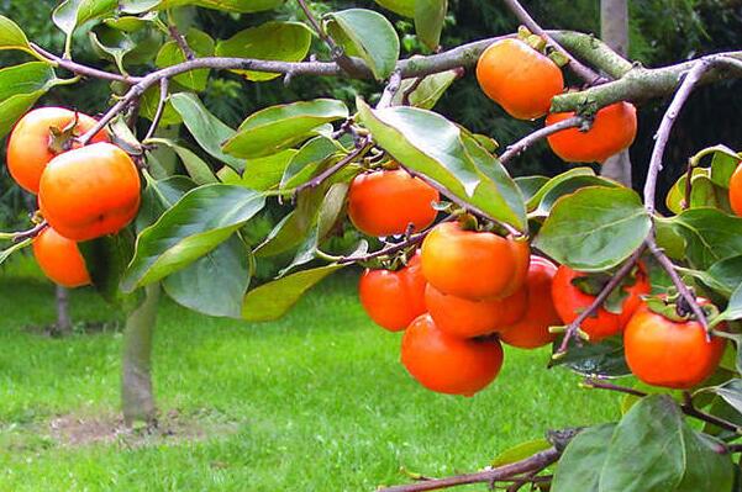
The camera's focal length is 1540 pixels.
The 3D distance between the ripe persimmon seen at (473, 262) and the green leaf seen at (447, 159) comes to 4.0 in.
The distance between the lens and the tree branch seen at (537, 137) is 46.7 in.
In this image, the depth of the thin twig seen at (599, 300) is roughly 43.9 in.
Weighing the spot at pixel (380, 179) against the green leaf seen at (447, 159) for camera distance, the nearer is the green leaf seen at (447, 159).
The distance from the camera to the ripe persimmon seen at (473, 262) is 43.9 in.
